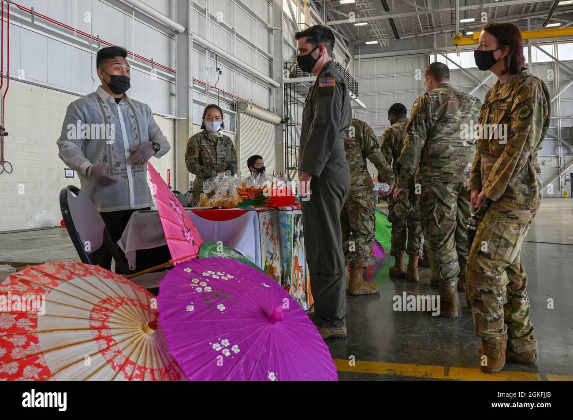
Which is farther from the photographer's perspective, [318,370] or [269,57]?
[269,57]

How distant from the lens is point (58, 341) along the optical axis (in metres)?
1.15

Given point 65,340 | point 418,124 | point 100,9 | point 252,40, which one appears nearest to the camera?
point 65,340

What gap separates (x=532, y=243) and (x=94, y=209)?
6905 mm

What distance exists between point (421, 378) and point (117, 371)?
1501 mm

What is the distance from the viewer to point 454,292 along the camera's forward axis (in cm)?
320

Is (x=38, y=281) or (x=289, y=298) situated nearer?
(x=38, y=281)

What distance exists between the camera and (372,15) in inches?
817

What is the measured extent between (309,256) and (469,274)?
0.90 metres

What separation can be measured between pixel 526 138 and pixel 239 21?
46.4 feet

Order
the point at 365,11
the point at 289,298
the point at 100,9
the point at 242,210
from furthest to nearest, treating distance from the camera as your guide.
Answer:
1. the point at 365,11
2. the point at 100,9
3. the point at 242,210
4. the point at 289,298

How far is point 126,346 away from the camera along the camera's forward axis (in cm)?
124

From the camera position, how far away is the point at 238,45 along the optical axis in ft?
48.1

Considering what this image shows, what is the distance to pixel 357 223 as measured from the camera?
389 cm

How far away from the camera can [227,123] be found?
1415cm

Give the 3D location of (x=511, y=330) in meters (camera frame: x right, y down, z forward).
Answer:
(1.21, 0.65, 2.31)

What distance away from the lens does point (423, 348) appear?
2.52 metres

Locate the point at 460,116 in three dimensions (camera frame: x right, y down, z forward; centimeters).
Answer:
(135, -72, 331)

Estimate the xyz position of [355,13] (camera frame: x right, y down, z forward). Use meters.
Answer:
(3.20, -9.18, 19.98)

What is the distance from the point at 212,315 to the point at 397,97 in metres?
24.8

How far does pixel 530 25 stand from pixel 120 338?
2719 centimetres

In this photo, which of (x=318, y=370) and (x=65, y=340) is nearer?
(x=65, y=340)

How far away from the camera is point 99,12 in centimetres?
900
